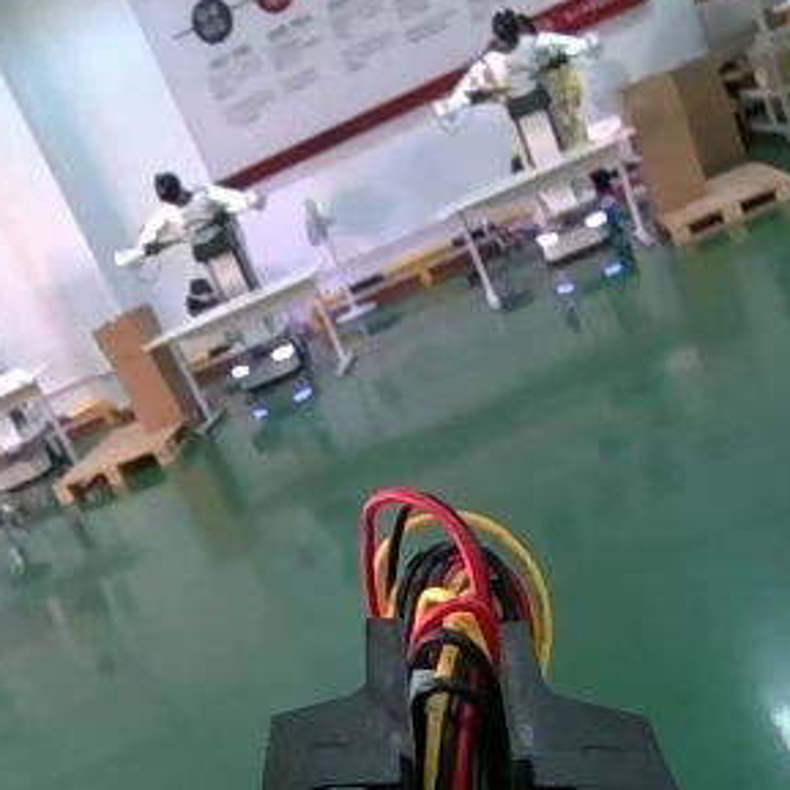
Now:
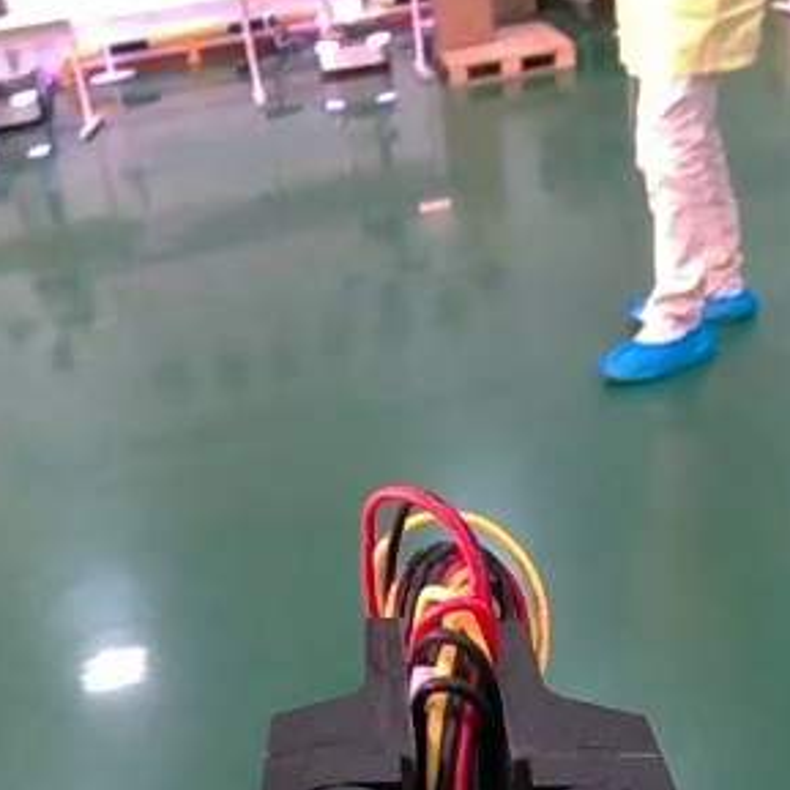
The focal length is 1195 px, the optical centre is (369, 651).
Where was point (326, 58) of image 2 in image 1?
[549, 248]
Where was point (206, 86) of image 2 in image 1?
[441, 300]
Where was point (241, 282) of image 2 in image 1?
[509, 478]
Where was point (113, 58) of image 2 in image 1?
[354, 297]
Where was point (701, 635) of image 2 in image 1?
out of view
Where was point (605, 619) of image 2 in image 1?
out of view
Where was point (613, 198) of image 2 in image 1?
out of view
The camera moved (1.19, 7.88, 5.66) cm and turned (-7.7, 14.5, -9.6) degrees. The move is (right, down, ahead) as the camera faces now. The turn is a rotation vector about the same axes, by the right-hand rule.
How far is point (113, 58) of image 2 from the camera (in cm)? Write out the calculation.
Same point in image 1: (354, 297)
Lens distortion: small
Without the rotation = (354, 297) rotated by (7.7, -14.5, 9.6) degrees = (116, 76)
Parallax in y = 76 − 58 = 18 px
Pixels from centre = 76 − 651 = -575 px
Depth = (focal length × move down − pixels from centre × move ahead) / parallax = (1195 × 7.88 − (-575) × 5.66) / 18 = (9416.6 − (-3254.5)) / 18 = 12671.1 / 18 = 704.0 cm
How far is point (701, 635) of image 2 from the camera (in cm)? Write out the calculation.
Same point in image 1: out of view, so can't triangulate
Depth by eye ≈ 199.7 cm
